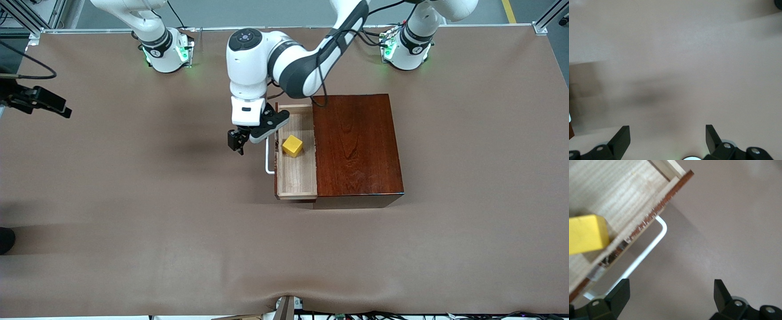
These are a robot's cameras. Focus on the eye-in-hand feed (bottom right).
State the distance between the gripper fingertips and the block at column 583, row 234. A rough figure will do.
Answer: ~14 centimetres
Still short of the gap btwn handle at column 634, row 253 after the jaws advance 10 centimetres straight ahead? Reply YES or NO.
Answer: YES
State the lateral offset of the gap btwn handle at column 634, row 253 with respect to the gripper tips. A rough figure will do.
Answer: left 11 centimetres
